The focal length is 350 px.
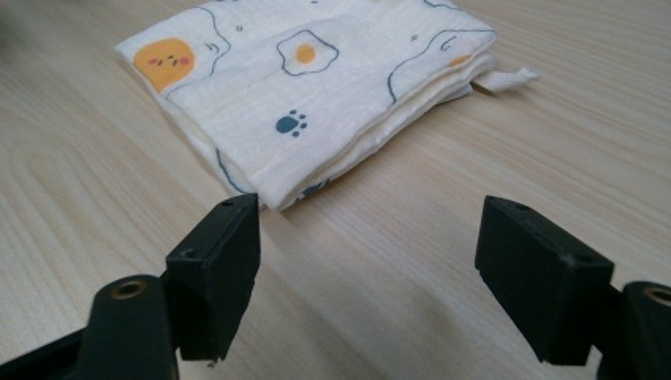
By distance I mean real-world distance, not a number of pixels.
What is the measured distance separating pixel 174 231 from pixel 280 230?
0.137ft

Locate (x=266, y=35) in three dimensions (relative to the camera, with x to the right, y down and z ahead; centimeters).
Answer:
(-3.8, -8.5, 19.0)

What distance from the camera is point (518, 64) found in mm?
194

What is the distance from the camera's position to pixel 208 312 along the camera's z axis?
0.07 metres

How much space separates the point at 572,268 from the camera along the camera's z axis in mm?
63

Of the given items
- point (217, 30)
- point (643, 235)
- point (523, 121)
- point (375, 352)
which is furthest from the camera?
point (217, 30)

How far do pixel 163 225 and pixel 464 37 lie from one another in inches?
6.40

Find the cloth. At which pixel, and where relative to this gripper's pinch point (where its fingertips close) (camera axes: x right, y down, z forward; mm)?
(317, 87), offset (-17, -54, 49)

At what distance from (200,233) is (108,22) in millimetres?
217

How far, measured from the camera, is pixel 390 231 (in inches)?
5.33

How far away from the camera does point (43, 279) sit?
4.90 inches

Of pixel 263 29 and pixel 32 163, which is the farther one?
pixel 263 29

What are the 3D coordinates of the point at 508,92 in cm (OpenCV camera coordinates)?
(9.2, -5.1, 18.1)

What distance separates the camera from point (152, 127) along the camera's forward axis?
0.545 feet

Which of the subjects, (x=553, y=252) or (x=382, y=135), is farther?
(x=382, y=135)

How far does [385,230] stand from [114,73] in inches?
6.76

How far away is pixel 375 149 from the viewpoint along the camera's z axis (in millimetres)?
148

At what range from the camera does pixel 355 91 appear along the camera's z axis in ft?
0.51
